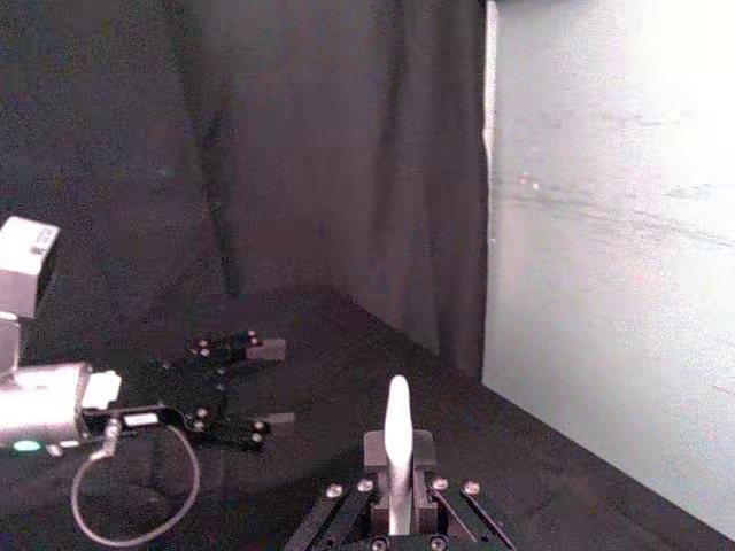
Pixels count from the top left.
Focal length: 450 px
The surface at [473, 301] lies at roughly eighty-nine centimetres from the camera.
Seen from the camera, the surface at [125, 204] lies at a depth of seventy centimetres.
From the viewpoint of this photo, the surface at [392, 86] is seventy-eight centimetres away.
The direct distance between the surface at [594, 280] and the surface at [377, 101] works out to forty-seven centimetres.
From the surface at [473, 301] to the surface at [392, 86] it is forty-three centimetres.
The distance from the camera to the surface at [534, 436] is forty-four centimetres.
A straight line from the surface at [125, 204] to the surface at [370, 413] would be fifty centimetres long.
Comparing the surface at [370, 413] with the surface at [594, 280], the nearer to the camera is the surface at [370, 413].
